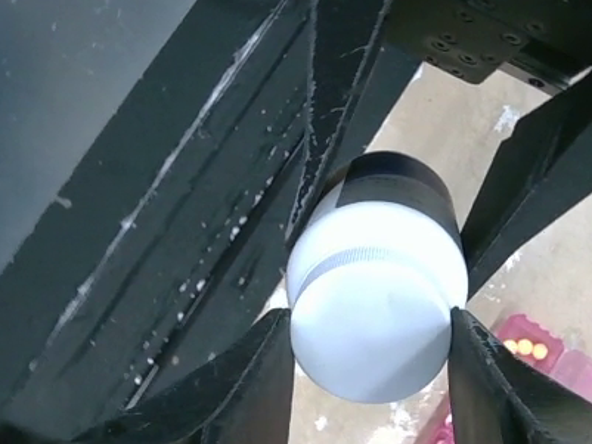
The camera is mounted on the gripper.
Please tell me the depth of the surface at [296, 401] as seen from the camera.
Around 37.2cm.
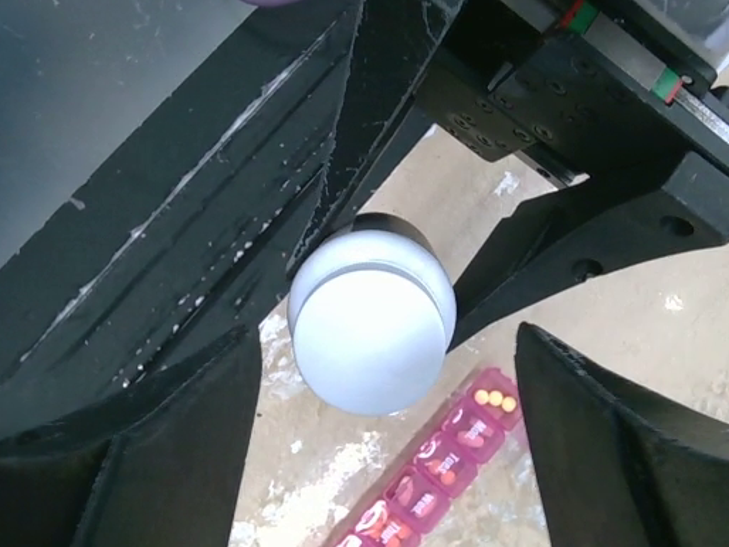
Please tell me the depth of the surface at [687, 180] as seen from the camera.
Around 11.7cm.
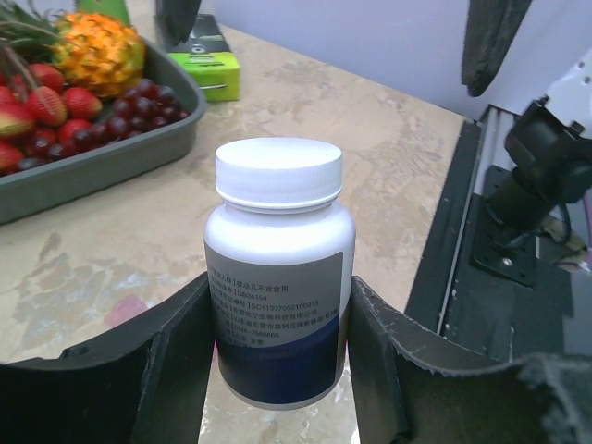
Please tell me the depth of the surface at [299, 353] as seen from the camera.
Around 11.3cm.
